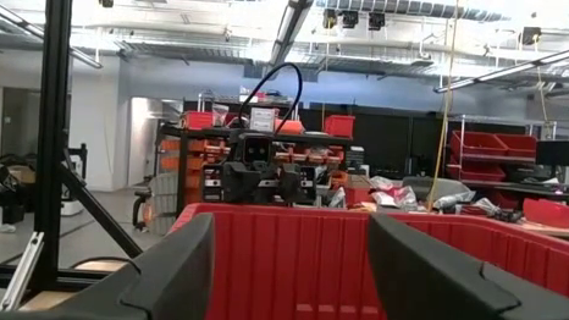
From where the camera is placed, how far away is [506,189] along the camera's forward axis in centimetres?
408.7

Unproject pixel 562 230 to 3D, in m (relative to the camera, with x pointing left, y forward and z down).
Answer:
(-1.548, 2.339, 0.393)

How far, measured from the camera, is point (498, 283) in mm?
69

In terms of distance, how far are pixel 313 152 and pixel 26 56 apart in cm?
460.7

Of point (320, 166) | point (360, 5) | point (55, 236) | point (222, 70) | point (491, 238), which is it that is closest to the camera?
point (491, 238)

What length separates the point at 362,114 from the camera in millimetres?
4592

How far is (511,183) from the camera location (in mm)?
4221

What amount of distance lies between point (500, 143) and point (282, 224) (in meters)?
4.533

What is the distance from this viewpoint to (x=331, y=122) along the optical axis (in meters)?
2.351

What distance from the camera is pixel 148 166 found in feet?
17.473

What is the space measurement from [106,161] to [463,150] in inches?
172.38

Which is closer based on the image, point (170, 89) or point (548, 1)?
point (548, 1)

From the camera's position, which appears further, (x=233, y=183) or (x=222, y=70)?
(x=222, y=70)

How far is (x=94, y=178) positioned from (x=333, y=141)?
13.300ft

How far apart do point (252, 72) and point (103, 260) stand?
4.581 m

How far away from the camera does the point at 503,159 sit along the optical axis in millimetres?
4342

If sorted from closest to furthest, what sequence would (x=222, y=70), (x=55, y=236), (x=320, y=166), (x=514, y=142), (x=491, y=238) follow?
1. (x=491, y=238)
2. (x=55, y=236)
3. (x=320, y=166)
4. (x=514, y=142)
5. (x=222, y=70)

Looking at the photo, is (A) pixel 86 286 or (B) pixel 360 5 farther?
(B) pixel 360 5

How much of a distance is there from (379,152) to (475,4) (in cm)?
167.7

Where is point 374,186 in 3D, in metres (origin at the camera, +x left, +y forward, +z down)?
(-0.614, 2.811, 0.182)

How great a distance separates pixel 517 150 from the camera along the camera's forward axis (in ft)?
14.374

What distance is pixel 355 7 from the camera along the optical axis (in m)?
3.765

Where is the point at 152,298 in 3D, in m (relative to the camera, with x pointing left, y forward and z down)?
(0.021, 0.060, 0.022)
